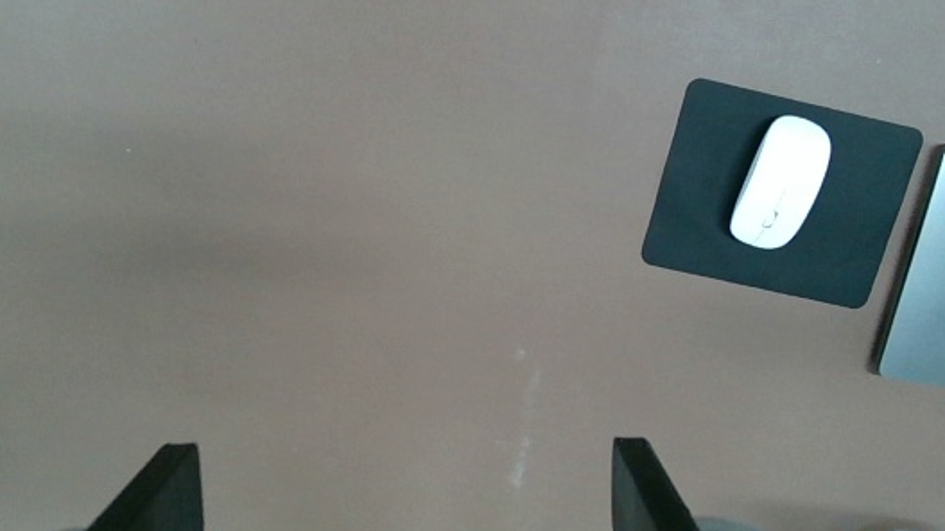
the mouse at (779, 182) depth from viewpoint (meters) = 0.559
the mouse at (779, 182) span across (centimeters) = 5.9
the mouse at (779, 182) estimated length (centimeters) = 10.9
